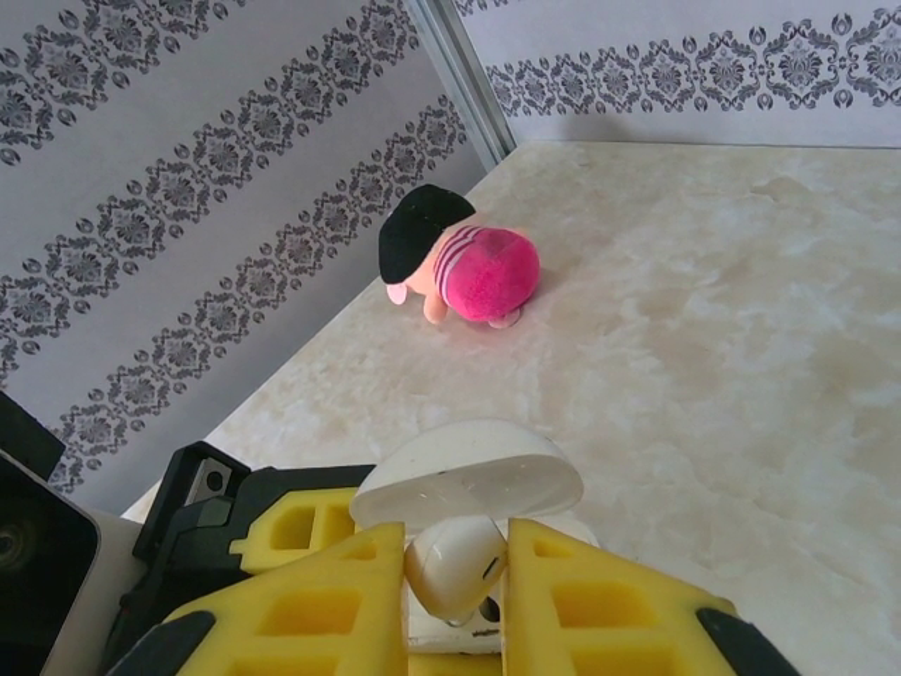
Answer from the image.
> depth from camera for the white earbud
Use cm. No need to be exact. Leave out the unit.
8
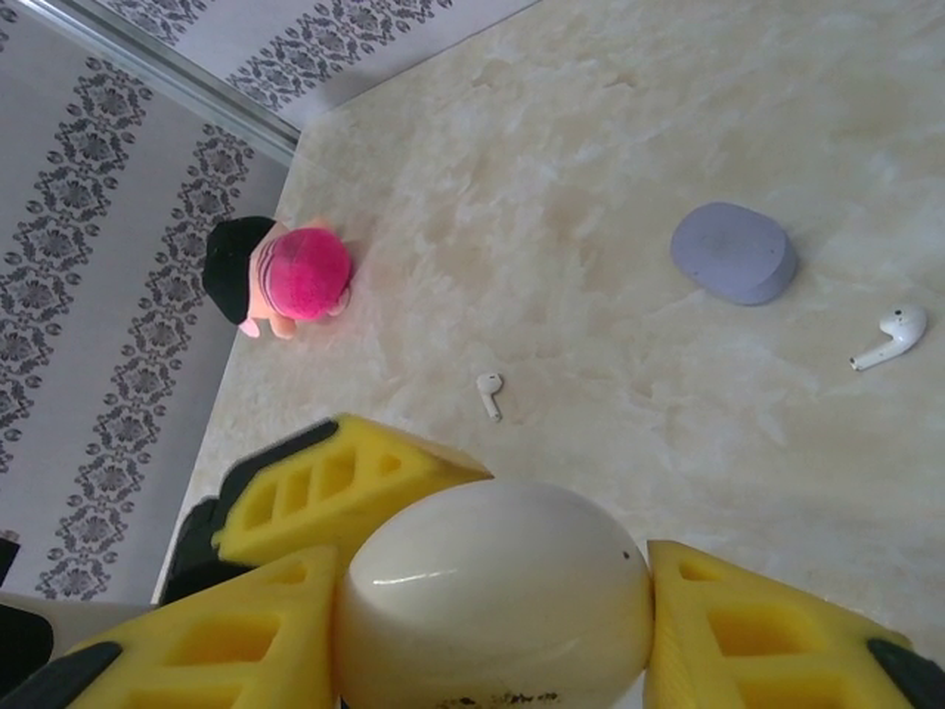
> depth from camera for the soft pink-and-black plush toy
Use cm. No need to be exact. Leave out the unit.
53
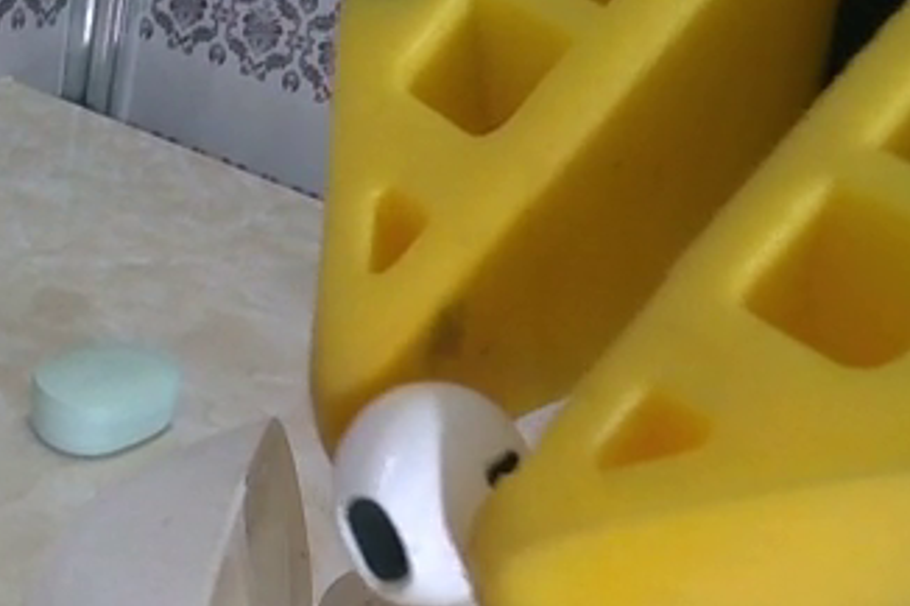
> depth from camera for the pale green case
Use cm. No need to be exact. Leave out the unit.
40
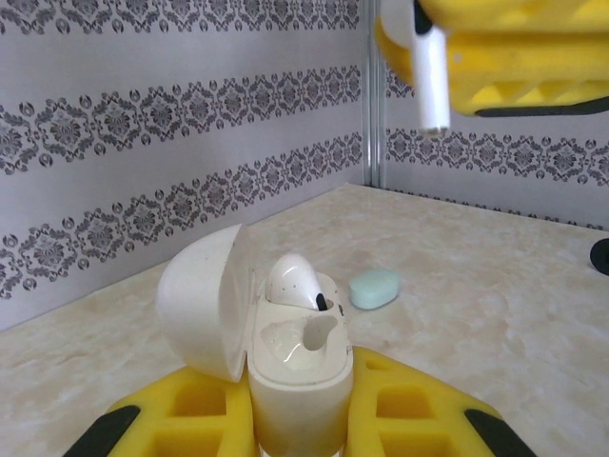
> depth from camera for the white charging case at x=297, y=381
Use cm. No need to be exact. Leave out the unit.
7
